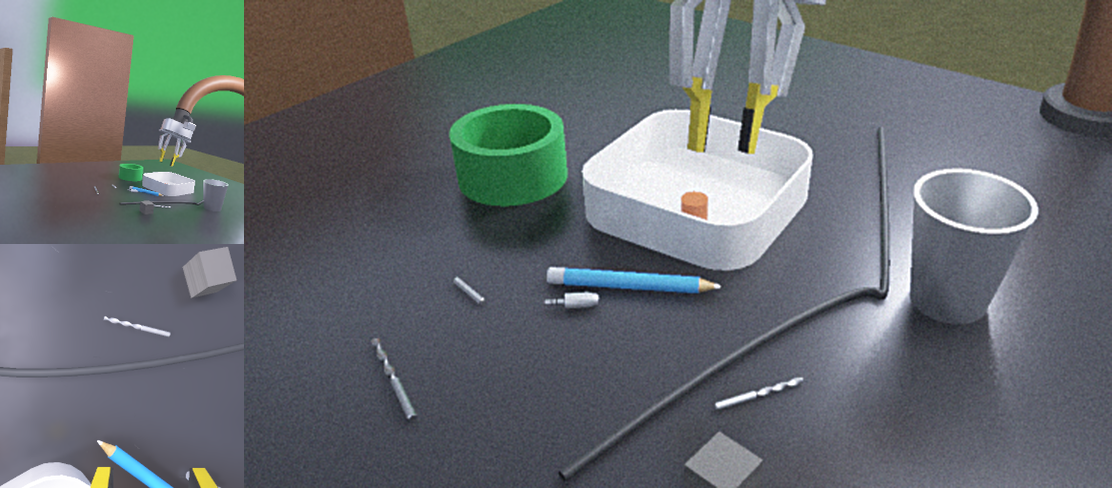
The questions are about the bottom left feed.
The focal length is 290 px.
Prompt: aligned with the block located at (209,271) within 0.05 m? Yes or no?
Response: No.

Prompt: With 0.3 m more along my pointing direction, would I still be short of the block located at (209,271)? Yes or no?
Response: No.

